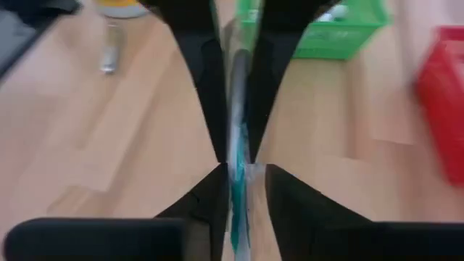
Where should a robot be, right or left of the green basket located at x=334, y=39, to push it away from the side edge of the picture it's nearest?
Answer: Right
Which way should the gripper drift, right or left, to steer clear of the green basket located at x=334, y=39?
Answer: Left
